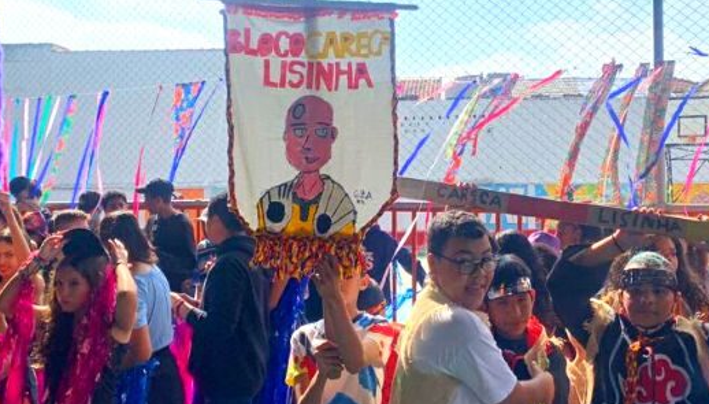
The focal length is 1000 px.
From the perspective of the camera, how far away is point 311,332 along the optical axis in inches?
132

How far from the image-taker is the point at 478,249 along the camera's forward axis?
2982 millimetres

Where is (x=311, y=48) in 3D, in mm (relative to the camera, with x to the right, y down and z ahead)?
(-136, -490, 3231)

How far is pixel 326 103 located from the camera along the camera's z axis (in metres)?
3.23

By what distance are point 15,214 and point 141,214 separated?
204 inches

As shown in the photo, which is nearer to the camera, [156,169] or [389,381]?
[389,381]

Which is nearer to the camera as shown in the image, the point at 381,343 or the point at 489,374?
the point at 489,374

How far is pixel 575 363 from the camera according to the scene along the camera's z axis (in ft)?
12.4

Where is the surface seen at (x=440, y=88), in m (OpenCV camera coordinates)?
(0.70, -0.93, 8.17)

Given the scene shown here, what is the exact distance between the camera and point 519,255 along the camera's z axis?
13.1 ft

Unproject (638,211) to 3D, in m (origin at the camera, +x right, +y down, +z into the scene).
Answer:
(0.90, 0.03, 3.13)

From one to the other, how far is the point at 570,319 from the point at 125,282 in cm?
179

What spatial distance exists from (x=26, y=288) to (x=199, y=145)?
1251 centimetres

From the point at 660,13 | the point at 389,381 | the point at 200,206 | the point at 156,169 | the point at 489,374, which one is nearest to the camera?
the point at 489,374

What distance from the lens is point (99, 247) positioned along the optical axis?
13.5 ft

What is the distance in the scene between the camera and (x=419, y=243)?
739cm

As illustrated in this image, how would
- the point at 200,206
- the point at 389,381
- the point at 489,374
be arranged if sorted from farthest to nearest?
the point at 200,206 > the point at 389,381 > the point at 489,374

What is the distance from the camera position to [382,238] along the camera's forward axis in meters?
5.79

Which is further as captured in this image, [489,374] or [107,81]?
[107,81]

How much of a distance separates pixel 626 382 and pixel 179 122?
6.57 meters

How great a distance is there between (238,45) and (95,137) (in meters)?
5.98

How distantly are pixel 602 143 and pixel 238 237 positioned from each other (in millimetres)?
7306

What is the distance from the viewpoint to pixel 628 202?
6.10 metres
